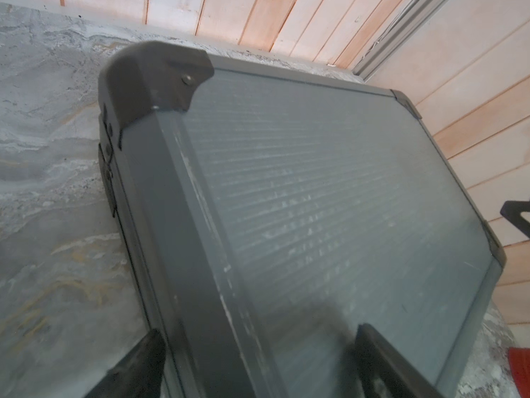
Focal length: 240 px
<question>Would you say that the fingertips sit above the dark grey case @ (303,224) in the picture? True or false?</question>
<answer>false</answer>
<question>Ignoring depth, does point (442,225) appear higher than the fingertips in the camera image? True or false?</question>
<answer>true</answer>
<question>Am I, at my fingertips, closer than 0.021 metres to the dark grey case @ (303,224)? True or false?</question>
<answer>false</answer>
